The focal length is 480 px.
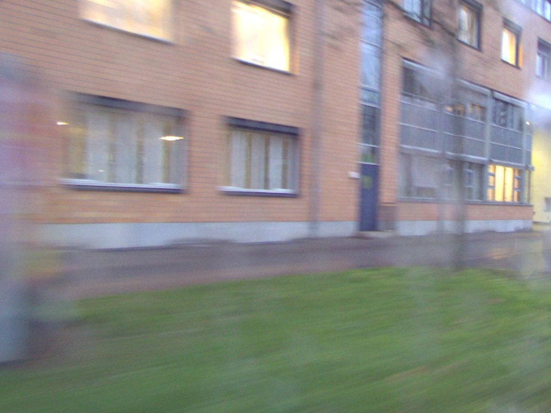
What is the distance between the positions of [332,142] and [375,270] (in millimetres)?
7609

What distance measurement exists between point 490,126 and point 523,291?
1629 centimetres

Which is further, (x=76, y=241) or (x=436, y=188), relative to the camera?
(x=436, y=188)

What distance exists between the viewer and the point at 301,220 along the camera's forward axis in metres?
14.9

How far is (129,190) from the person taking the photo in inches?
468

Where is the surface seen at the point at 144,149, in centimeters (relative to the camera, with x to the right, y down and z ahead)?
(-327, -138, 1274)

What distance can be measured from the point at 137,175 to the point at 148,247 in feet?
6.74

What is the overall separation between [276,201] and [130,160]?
415 cm

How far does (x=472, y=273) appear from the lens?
8703mm

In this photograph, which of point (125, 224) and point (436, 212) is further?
point (436, 212)

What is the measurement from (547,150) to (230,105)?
24941 mm

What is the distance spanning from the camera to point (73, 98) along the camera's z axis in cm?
1123

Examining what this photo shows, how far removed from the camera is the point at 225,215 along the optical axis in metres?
13.4

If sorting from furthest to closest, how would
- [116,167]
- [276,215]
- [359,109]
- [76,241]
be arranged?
[359,109]
[276,215]
[116,167]
[76,241]

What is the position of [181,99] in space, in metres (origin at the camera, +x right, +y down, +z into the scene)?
(-2.32, -2.60, 12.62)

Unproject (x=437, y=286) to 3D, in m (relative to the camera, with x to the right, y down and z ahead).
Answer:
(2.55, 1.22, 7.41)

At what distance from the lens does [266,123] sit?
46.4 ft

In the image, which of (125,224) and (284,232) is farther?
(284,232)

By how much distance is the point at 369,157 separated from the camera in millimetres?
17043

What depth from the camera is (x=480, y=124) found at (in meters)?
21.1

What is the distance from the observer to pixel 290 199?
14.7 meters

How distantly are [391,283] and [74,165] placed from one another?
7975 millimetres

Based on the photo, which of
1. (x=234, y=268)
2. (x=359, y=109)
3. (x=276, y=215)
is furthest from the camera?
(x=359, y=109)
